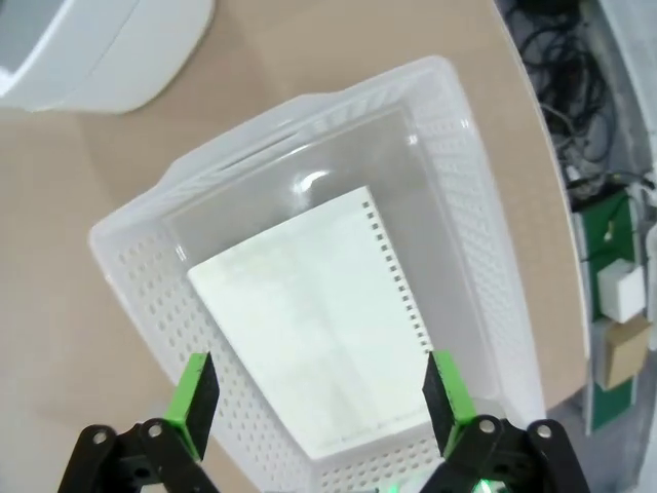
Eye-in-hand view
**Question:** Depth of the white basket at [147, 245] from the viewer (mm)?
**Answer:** Depth: 224 millimeters.

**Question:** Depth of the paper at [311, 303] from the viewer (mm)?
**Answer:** Depth: 269 millimeters.

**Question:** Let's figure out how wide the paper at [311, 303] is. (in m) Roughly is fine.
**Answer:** About 0.14 meters.

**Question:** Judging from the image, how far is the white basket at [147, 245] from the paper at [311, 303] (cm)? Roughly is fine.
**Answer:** Roughly 12 centimeters in a straight line.

